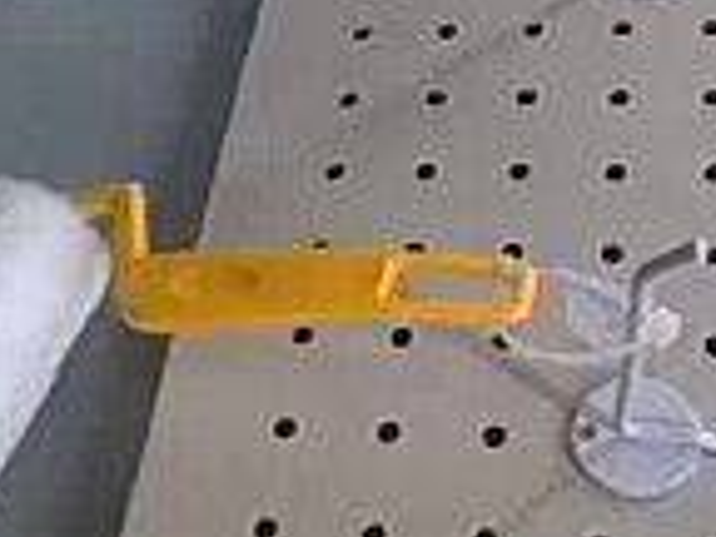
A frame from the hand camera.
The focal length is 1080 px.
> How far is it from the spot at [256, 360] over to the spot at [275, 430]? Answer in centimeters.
2.2 cm
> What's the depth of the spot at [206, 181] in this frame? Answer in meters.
0.383 m
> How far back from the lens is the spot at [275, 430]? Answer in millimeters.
297 mm
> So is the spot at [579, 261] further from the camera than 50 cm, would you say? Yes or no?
No
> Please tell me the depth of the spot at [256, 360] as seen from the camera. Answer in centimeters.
30.8 cm
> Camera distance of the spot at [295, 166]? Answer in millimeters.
343 mm
